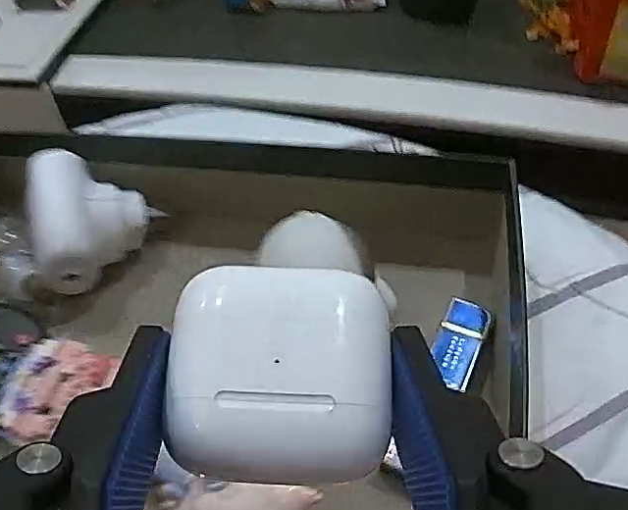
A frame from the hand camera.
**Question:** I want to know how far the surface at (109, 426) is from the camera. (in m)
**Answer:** Roughly 0.085 m.

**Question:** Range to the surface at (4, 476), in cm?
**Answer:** The depth is 7.0 cm.

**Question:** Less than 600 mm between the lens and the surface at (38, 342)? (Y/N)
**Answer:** Y.

